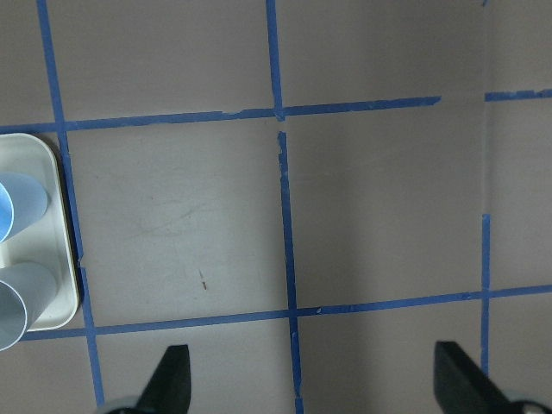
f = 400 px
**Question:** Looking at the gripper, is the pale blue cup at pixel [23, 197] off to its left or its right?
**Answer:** Left, as far as I can tell.

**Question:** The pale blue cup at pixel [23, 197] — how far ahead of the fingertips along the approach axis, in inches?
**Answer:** Approx. 9.1 in.

